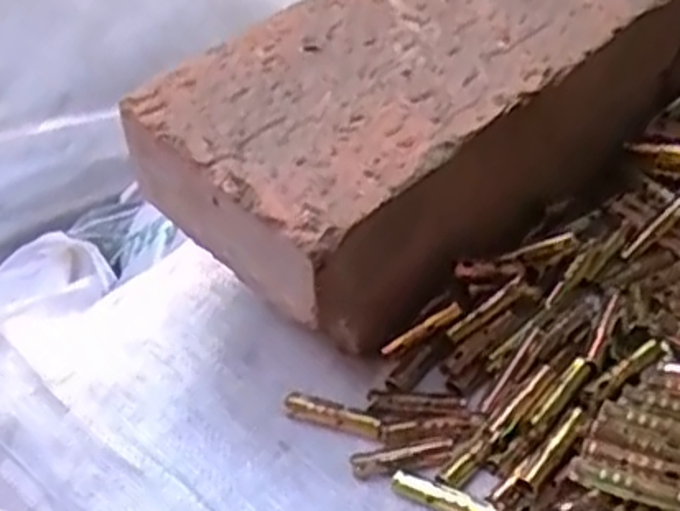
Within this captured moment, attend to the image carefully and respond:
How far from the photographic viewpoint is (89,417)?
0.38 meters

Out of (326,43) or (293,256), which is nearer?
(293,256)

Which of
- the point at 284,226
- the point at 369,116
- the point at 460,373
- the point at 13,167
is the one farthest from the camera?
the point at 13,167

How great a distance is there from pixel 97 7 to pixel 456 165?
0.870ft

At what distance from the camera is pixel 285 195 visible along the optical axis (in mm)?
328

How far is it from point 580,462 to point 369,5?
0.20m

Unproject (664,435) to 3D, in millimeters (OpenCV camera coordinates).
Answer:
(121, 67, 363)

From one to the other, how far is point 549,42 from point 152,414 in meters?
0.22

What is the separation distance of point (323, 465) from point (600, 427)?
105 mm

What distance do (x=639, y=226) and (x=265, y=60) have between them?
0.623ft

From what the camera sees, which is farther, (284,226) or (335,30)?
(335,30)

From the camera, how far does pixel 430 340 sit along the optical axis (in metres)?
0.40

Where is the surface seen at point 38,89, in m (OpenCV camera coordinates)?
(-0.173, -0.095, 0.540)

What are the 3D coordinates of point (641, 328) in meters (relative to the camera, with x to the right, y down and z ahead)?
(0.125, 0.030, 0.402)

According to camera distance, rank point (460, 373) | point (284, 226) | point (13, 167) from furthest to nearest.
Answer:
point (13, 167) → point (460, 373) → point (284, 226)

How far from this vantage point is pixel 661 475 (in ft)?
1.15

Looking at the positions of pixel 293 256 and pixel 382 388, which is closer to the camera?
pixel 293 256

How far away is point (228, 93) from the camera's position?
365mm

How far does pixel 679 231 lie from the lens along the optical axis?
0.45 metres

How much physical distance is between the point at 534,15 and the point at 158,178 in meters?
0.17

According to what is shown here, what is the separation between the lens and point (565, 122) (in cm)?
40.6

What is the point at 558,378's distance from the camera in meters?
0.38

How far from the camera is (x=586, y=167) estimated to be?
1.504 feet
